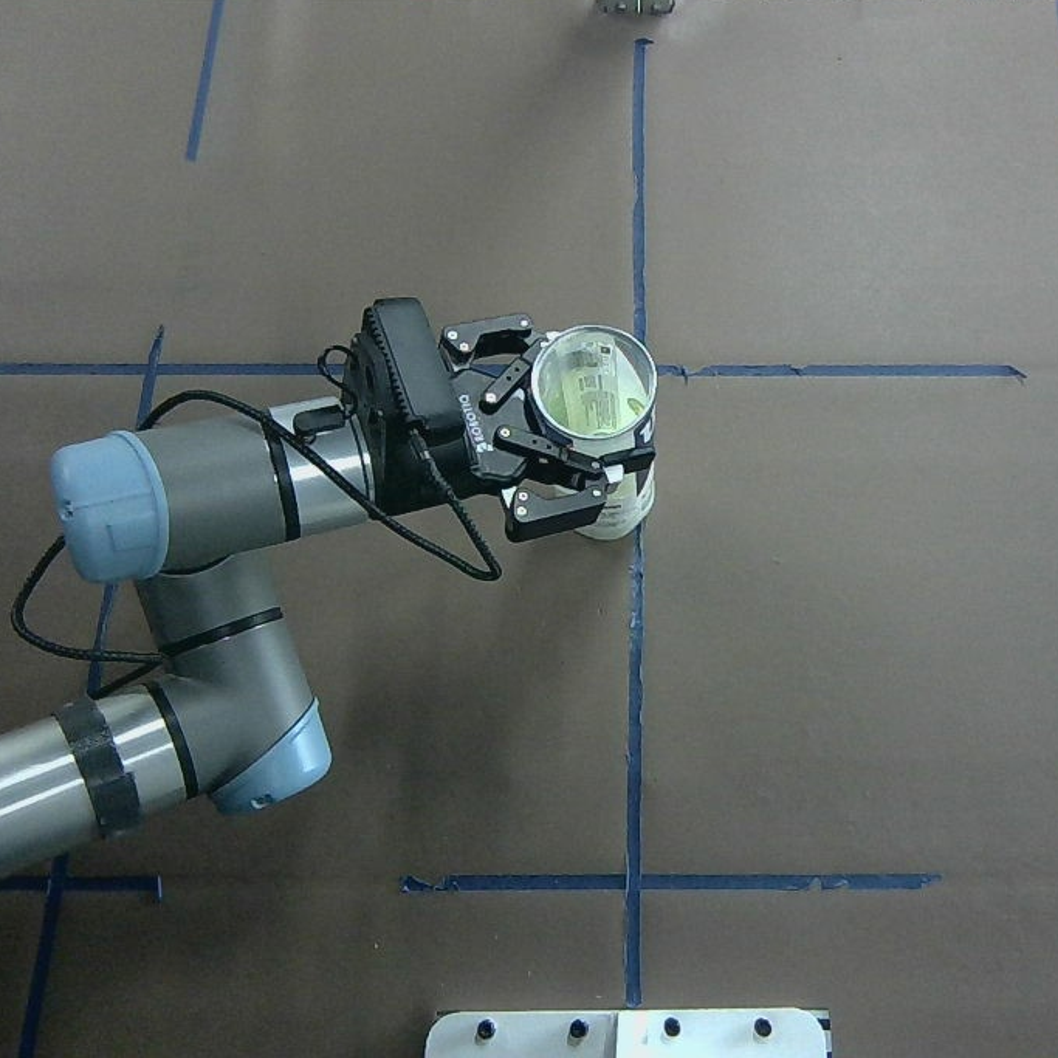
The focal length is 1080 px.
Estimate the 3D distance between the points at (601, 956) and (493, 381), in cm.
39.6
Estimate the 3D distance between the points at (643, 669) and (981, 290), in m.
0.436
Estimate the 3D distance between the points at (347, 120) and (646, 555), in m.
0.494
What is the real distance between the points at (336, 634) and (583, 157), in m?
0.471
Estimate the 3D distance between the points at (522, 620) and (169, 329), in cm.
39.3
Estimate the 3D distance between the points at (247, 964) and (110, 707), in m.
0.231
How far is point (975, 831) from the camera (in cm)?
76.9
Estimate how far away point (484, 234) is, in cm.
94.0
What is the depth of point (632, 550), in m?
0.846
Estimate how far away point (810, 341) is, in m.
0.904
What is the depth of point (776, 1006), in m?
0.719
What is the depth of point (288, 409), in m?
0.594
